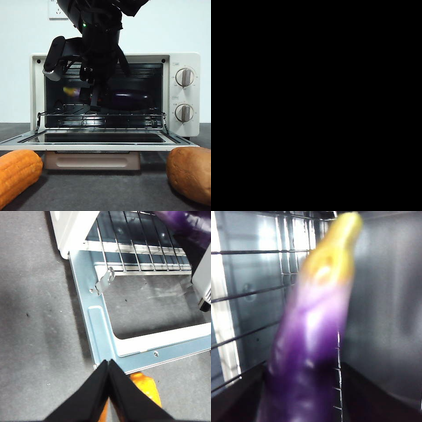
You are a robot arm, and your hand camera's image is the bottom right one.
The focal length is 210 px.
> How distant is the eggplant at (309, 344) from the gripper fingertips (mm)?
approx 23 millimetres
